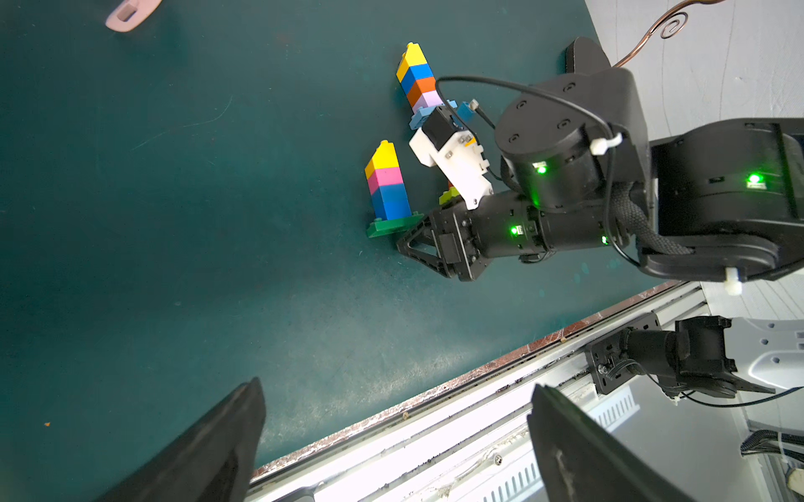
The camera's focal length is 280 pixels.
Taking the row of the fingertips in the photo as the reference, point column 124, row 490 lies below it.
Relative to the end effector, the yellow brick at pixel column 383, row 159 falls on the left.
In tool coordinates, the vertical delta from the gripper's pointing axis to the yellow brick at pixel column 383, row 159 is 0.025 meters up.
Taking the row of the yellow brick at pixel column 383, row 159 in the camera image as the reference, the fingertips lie below it.
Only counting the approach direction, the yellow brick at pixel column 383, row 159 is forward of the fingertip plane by 0.262 meters.
